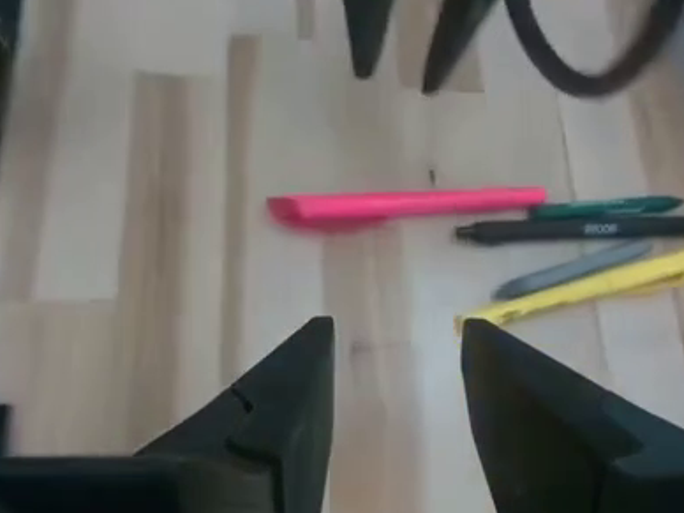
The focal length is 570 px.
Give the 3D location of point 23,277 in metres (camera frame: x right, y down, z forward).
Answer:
(-0.131, 0.009, 0.236)

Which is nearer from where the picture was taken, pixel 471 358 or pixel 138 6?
pixel 471 358

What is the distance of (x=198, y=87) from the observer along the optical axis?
10.85 inches

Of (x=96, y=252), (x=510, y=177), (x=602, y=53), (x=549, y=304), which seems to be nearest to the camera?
(x=96, y=252)

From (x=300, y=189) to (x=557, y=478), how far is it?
0.213 m

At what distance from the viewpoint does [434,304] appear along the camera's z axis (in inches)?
10.34

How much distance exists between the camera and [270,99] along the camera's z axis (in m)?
0.280

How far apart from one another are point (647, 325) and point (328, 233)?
0.530ft

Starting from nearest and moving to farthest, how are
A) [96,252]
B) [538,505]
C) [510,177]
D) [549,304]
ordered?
[538,505] → [96,252] → [549,304] → [510,177]

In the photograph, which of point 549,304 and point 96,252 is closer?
point 96,252

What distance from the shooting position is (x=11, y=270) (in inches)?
9.30

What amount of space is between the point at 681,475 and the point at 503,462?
41mm

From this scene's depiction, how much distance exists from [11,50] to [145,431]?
18.4 centimetres

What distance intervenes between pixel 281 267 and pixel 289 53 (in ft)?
0.371

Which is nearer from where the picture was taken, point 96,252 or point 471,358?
point 471,358

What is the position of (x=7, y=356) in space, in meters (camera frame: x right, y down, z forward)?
(-0.131, 0.039, 0.226)

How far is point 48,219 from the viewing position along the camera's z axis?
24.5 centimetres

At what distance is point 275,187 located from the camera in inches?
10.51

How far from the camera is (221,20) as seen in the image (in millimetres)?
289

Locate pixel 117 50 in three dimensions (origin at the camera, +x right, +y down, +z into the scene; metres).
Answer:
(-0.109, -0.100, 0.274)

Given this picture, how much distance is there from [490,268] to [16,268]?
0.208m

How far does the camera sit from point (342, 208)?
0.259 metres

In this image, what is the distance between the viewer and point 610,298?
0.279 m
